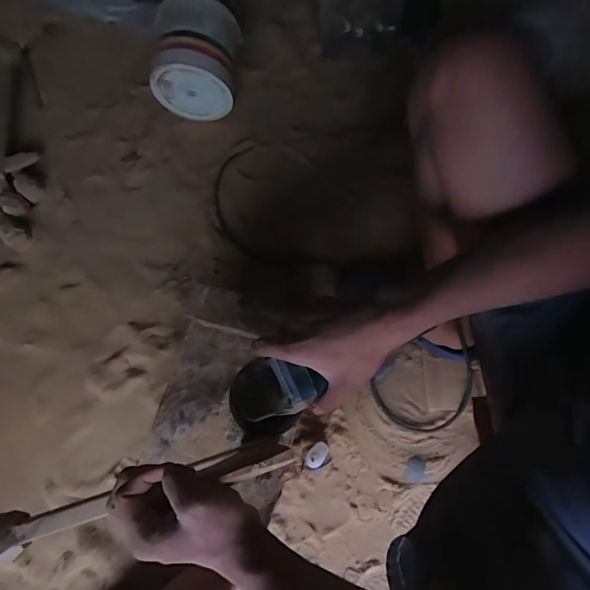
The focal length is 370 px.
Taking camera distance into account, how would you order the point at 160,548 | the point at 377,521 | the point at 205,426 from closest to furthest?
the point at 160,548 → the point at 205,426 → the point at 377,521

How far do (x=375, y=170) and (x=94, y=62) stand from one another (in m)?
0.717

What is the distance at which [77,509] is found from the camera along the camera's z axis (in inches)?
17.84

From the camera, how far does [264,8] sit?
2.829ft

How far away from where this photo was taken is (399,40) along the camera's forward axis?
850 mm

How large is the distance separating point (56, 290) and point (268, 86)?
0.659 meters

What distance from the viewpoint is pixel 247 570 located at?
11.47 inches

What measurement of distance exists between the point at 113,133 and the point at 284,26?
486 mm

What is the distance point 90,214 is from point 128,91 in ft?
0.998

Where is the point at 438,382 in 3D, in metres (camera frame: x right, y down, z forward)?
(0.269, 0.163, 0.686)

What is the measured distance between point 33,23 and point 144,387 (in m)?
0.947

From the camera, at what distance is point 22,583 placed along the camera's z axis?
2.209 ft

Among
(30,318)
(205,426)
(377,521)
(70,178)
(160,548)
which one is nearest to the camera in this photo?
(160,548)

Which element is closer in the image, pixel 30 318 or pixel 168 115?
pixel 30 318

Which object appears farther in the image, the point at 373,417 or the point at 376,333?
the point at 373,417

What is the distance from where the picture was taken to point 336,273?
769 mm

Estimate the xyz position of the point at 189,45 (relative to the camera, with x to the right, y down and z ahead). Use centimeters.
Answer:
(-21.0, -50.0, 74.9)

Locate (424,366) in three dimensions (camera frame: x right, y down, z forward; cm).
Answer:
(24.3, 13.3, 69.0)

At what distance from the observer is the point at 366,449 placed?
2.226 ft

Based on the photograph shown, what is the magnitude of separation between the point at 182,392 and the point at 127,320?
29.2cm

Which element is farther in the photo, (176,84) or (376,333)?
(176,84)

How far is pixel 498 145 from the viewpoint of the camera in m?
0.348

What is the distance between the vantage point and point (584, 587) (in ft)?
1.040
